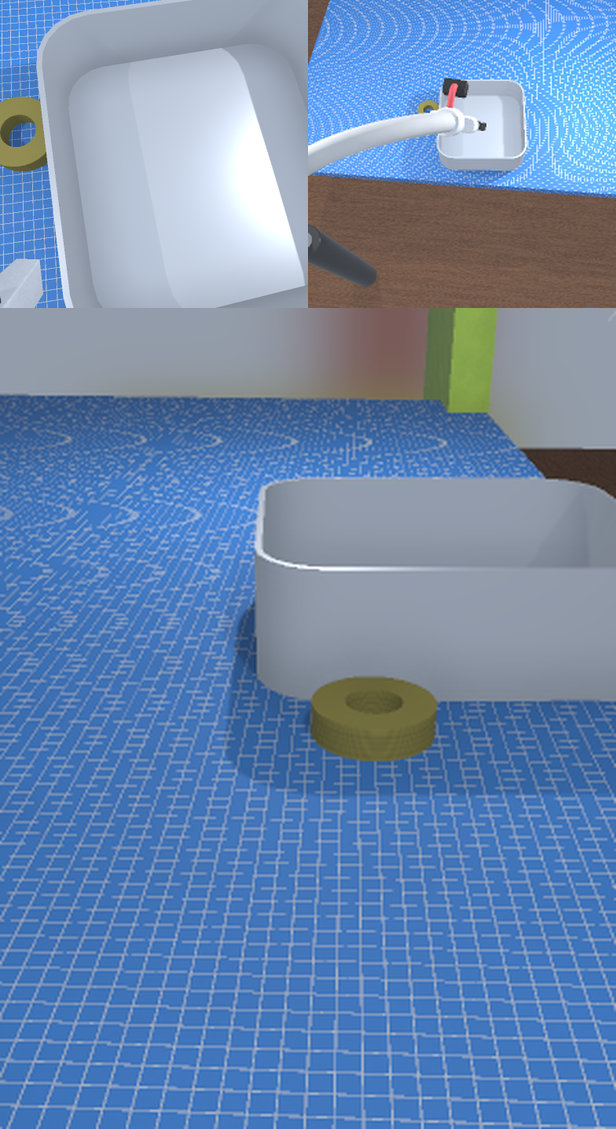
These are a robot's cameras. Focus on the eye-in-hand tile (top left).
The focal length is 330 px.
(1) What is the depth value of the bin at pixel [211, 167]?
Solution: 32.1 cm.
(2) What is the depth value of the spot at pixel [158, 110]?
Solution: 33.9 cm.
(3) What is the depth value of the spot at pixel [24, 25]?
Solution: 37.3 cm.
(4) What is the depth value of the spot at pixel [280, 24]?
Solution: 32.5 cm.
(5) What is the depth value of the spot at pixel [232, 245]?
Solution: 29.9 cm.
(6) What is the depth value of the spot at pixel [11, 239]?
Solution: 30.7 cm.
